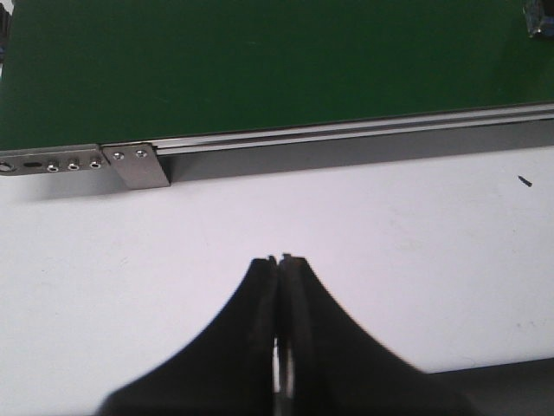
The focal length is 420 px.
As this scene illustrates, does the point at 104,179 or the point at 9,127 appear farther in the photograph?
the point at 104,179

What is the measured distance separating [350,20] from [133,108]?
0.185 m

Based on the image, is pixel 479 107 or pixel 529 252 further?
pixel 529 252

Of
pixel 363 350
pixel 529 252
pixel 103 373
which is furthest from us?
pixel 529 252

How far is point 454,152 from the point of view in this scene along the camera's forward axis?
375 millimetres

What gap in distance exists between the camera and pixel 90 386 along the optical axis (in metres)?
0.293

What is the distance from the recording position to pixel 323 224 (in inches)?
13.60

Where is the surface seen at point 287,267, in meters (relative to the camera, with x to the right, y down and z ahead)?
(0.003, 0.021, 0.112)

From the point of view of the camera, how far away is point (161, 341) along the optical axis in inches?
12.05

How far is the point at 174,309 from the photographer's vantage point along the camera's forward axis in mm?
315

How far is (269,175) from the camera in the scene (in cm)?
36.3

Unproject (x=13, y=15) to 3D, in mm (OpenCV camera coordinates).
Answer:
(-211, -139, 341)

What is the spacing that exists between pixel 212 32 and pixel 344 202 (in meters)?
0.174

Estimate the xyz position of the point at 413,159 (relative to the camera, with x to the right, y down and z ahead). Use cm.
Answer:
(11.8, -2.6, 37.2)

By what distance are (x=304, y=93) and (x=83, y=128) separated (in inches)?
6.28

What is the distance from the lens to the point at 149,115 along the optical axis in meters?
0.306

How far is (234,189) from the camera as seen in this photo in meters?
0.357

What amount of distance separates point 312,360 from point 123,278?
0.934ft

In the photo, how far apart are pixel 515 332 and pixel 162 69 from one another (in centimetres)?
32.6

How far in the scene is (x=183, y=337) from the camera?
0.307 meters

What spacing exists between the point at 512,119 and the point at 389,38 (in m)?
0.112

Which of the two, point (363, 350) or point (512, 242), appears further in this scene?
point (512, 242)

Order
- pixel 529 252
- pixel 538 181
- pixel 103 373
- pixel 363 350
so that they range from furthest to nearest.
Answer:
pixel 538 181, pixel 529 252, pixel 103 373, pixel 363 350
